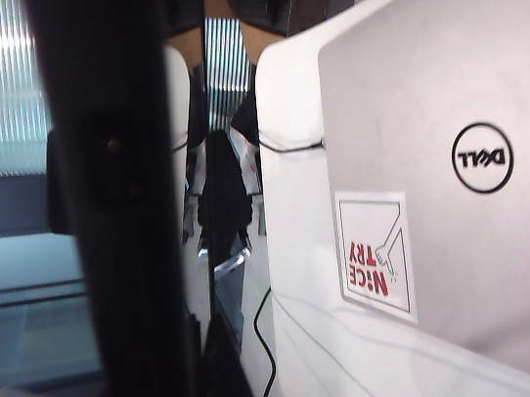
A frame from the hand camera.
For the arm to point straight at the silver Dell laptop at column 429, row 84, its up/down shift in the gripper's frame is 2.4cm down.
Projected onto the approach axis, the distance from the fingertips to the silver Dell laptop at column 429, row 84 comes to 20.4cm.
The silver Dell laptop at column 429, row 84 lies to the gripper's right.
